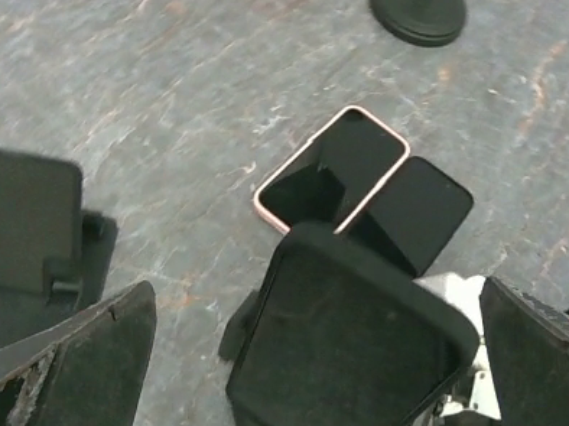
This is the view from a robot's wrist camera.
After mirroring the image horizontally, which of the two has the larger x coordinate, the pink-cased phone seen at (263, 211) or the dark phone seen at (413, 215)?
the pink-cased phone

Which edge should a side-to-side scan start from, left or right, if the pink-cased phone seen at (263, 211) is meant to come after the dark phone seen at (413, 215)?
right

